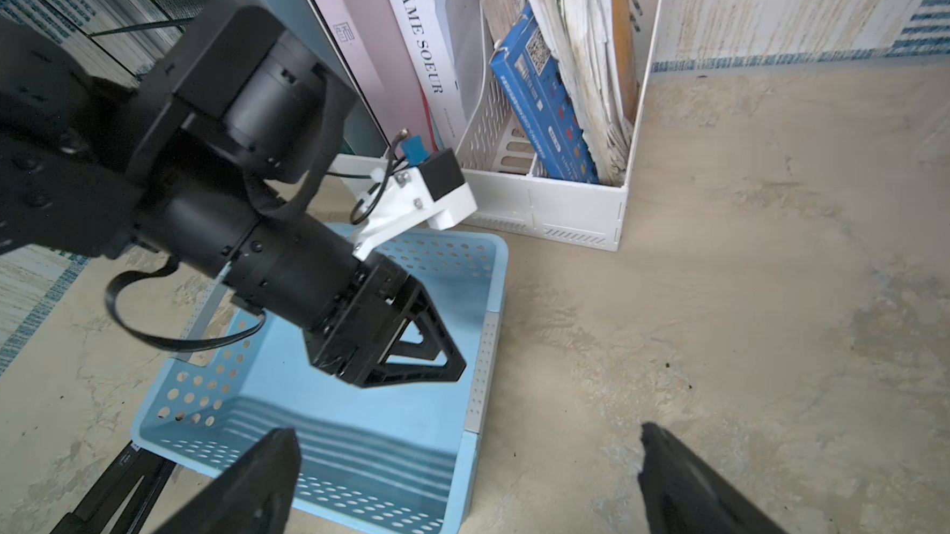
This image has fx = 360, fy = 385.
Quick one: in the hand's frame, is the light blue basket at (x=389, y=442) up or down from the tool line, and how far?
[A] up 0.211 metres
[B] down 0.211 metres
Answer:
B
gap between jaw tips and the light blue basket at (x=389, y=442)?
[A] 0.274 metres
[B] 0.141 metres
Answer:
A
